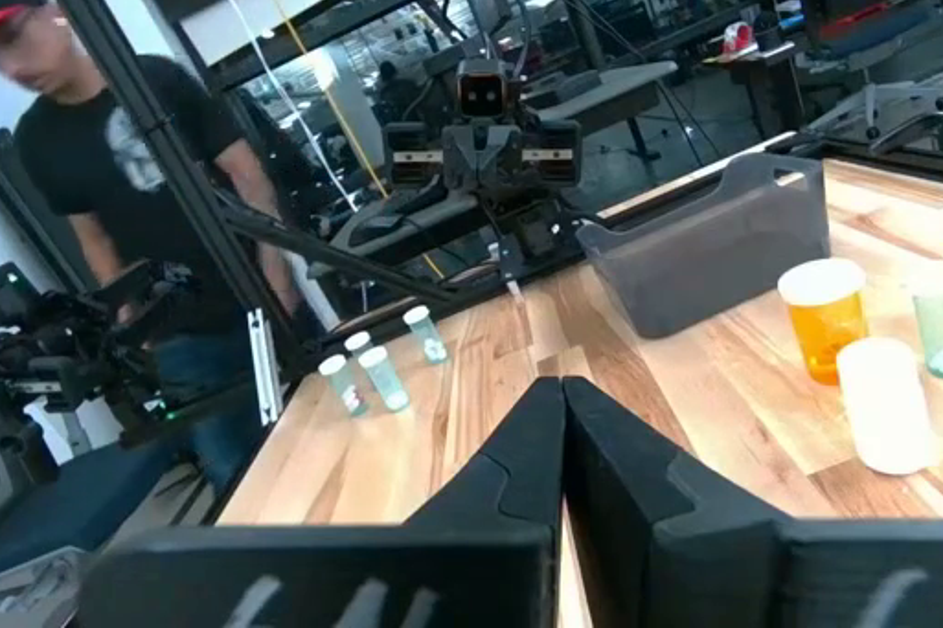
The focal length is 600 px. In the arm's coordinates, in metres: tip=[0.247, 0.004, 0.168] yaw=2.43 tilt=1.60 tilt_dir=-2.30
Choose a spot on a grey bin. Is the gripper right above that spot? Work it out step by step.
Grey bin: pixel (684, 267)
Where the gripper would land: below the picture
Offset right in the picture ≈ 0.086 m
Offset up in the picture ≈ 0.354 m
Picture right, in the arm's axes = (cos(yaw), sin(yaw)) = (cos(2.43), sin(2.43)) = (-0.757, 0.653)
Picture up, in the arm's axes = (-sin(yaw), cos(yaw)) = (-0.653, -0.757)
Move = offset right × picture right + offset up × picture up = 0.086 × (-0.757, 0.653) + 0.354 × (-0.653, -0.757) = (-0.296, -0.212) m
New position = tip + move = (0.247, 0.004) + (-0.296, -0.212) = (-0.049, -0.208) m
Length of the move = √((-0.296)² + (-0.212)²) = 0.364 m
Lined up (within 0.02 m)? 0.364 ≥ 0.02, so no
